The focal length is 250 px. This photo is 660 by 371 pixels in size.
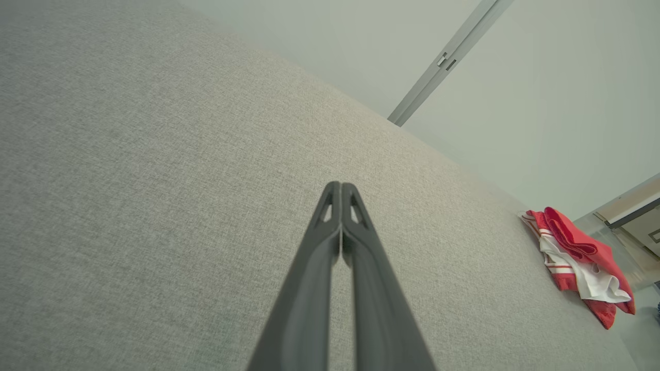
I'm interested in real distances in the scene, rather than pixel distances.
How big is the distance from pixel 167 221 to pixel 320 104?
257 millimetres

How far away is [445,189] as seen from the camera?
388 mm

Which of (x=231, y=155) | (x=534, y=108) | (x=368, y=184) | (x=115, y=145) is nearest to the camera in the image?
(x=115, y=145)

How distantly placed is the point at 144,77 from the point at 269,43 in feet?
1.705

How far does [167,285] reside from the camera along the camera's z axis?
0.487 feet

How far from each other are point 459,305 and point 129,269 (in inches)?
11.10

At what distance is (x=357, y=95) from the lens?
75.1cm

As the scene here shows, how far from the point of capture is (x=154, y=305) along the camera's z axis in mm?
141

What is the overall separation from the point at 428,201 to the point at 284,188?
0.205m

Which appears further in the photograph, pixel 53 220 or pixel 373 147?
pixel 373 147

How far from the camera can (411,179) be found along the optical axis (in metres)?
0.353

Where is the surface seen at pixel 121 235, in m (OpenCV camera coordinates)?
(-0.129, 0.035, 0.150)

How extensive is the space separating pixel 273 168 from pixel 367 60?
0.573 m

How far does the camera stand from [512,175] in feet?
2.984

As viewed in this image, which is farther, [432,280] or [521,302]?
[521,302]

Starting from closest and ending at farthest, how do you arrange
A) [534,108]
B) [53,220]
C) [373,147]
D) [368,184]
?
[53,220]
[368,184]
[373,147]
[534,108]

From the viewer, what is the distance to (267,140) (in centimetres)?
25.6

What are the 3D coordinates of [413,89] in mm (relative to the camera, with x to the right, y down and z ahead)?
(245, -261, 734)

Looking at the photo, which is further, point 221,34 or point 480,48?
point 480,48

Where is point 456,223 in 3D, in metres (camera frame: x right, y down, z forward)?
(0.170, 0.062, 0.336)

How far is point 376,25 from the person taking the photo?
2.074 feet

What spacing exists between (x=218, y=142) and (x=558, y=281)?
0.533 meters

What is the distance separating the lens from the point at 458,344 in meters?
0.226
